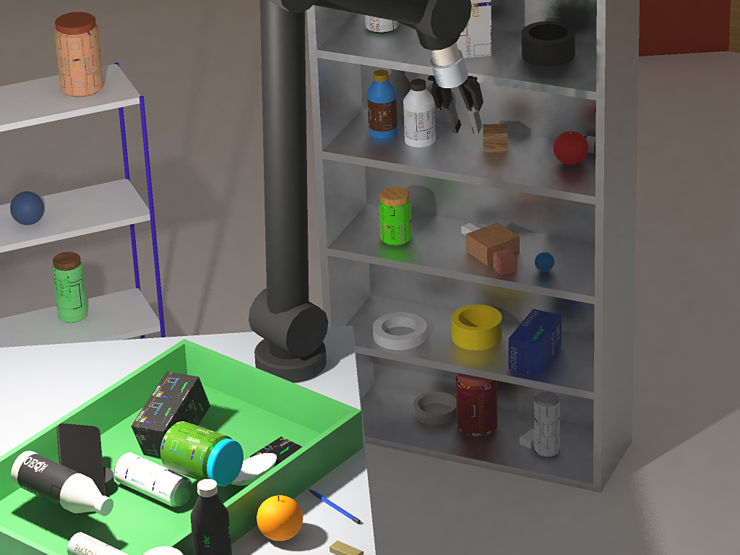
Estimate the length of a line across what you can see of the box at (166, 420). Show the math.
Physical span: about 15.7 cm
Edge pixels: (145, 454), (196, 376)
Span in pixels = sqrt((196 - 145)^2 + (454 - 376)^2) = 93 px
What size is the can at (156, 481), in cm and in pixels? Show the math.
Physical span: about 14.1 cm
Edge pixels: (115, 463), (190, 496)
Span in pixels = sqrt((190 - 115)^2 + (496 - 463)^2) = 82 px
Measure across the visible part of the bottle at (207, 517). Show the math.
Physical span: about 5.8 cm
Edge pixels: (191, 519), (228, 516)
Span in pixels = sqrt((228 - 191)^2 + (519 - 516)^2) = 37 px
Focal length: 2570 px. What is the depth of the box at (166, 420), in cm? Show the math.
Depth = focal length * physical span / span in pixels = 2570 * 15.7 / 93 = 433.9 cm
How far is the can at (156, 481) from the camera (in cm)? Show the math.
Depth = focal length * physical span / span in pixels = 2570 * 14.1 / 82 = 441.9 cm
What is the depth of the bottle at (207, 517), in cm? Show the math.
Depth = focal length * physical span / span in pixels = 2570 * 5.8 / 37 = 402.9 cm
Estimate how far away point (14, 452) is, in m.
4.24
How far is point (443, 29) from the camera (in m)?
4.44
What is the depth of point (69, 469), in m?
4.14
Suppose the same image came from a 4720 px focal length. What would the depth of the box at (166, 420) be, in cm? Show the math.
Depth = focal length * physical span / span in pixels = 4720 * 15.7 / 93 = 796.8 cm
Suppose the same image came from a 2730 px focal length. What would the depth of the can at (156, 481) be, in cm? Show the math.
Depth = focal length * physical span / span in pixels = 2730 * 14.1 / 82 = 469.4 cm
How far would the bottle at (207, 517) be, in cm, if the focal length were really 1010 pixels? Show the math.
Depth = focal length * physical span / span in pixels = 1010 * 5.8 / 37 = 158.3 cm
